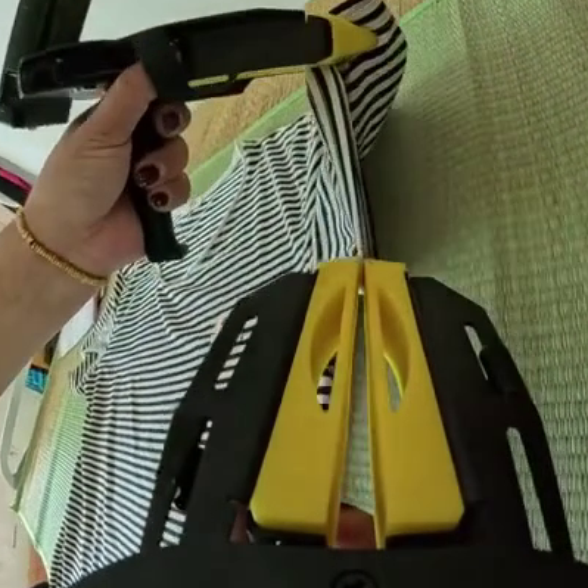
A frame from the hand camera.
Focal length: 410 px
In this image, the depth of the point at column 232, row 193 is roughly 56.0 centimetres.
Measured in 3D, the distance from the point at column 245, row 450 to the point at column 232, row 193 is 52.1 centimetres.
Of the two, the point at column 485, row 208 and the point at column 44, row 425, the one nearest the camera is the point at column 485, row 208.
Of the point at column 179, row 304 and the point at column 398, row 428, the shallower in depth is the point at column 398, row 428.
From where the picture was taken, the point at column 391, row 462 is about 6.8 centimetres away.
